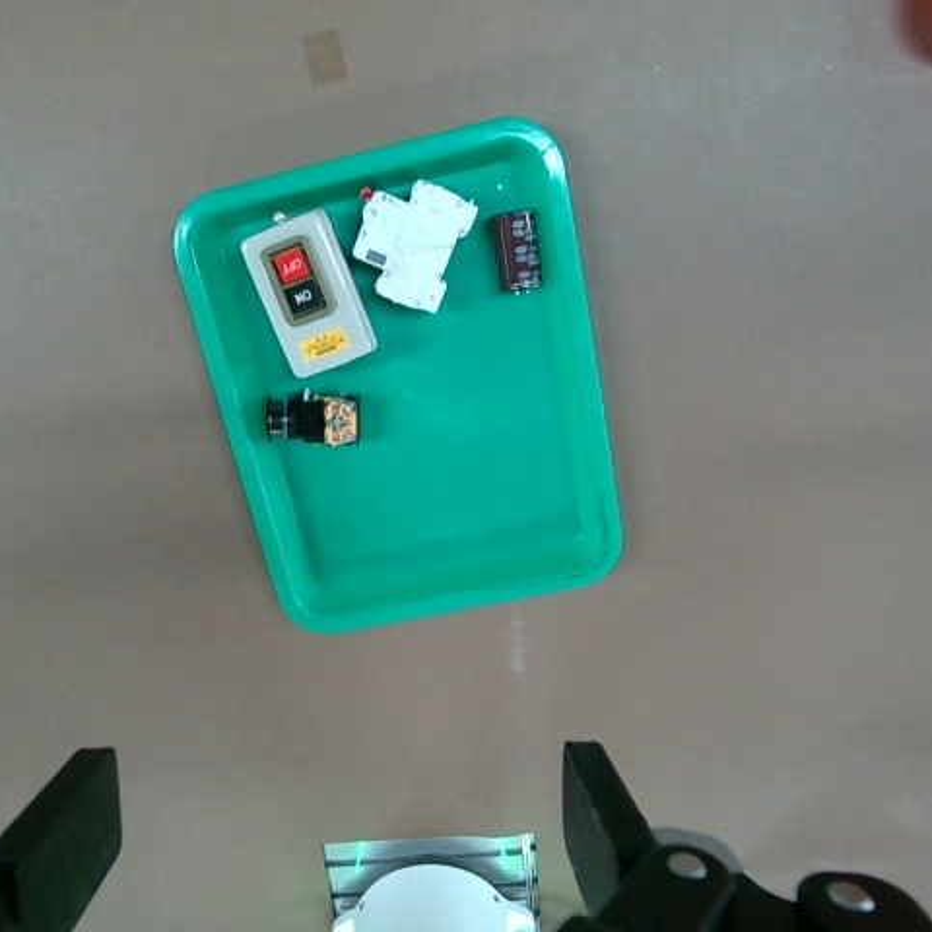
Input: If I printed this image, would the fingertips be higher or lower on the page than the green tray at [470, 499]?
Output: The fingertips are lower in the image.
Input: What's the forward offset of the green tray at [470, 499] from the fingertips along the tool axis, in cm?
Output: Close to 40.9 centimetres.
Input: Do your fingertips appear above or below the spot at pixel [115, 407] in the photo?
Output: The fingertips appear below the spot at pixel [115, 407] in the photo.
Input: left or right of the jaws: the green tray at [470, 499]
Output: Right for the green tray at [470, 499].
